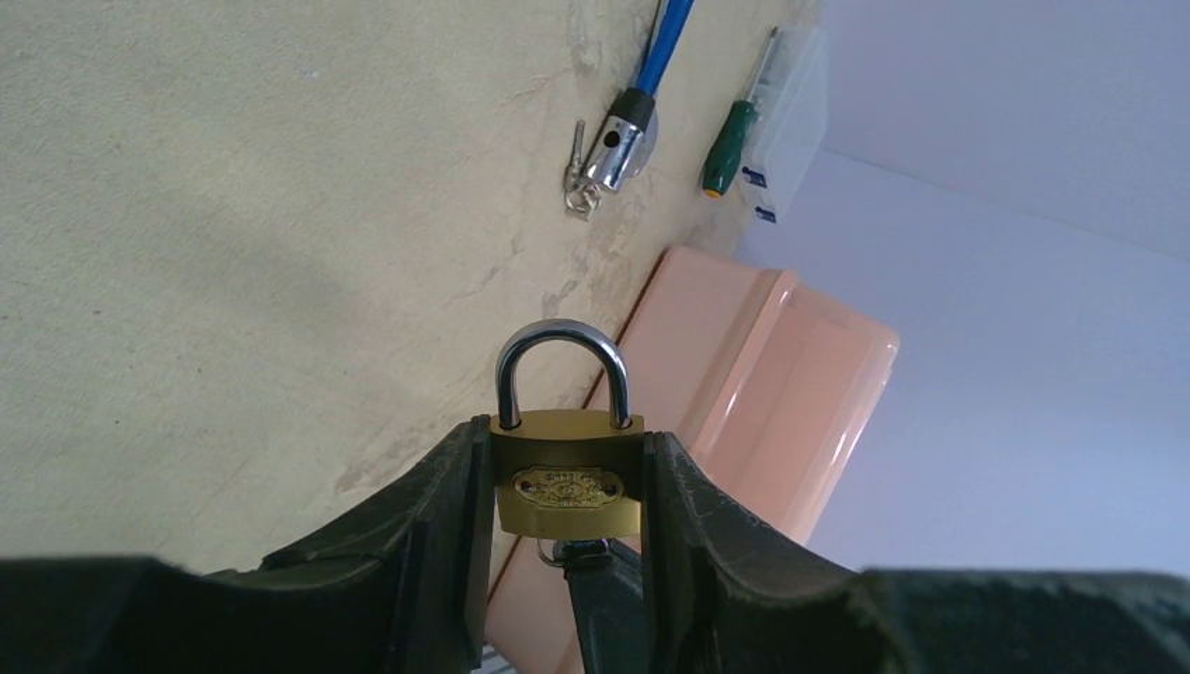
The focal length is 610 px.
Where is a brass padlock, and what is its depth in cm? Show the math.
Pixel: (567, 457)
Edge pixels: (567, 320), (567, 539)
Size in pixels = 539 - 320 = 219 px
Physical size: about 4.7 cm
Depth = focal length * physical size / size in pixels = 610 * 4.7 / 219 = 13.1 cm
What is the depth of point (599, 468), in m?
0.132
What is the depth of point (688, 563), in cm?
7.3
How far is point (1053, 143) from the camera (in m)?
0.638
